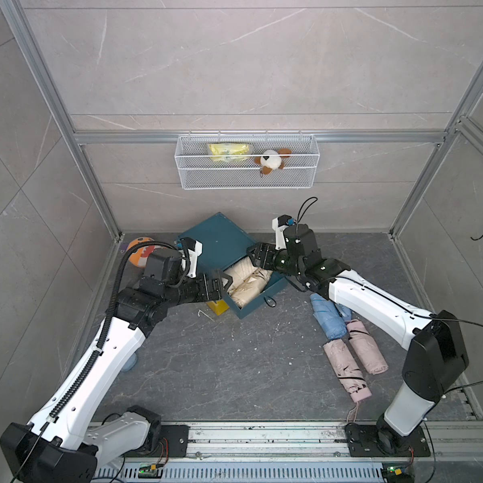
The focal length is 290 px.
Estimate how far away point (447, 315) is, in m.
0.48
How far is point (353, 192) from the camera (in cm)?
111.6
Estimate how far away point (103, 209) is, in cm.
114.2
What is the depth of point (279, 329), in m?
0.96
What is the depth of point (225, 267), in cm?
83.8
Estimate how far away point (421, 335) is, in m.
0.46
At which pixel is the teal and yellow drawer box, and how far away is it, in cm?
(223, 242), 89.4 cm
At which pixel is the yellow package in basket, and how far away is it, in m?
(218, 151), 0.854 m
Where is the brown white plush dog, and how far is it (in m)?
(271, 159), 0.870 m
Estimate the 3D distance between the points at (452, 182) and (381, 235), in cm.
33.8
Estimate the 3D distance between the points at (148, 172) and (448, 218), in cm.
103.6
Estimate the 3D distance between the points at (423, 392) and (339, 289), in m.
0.21
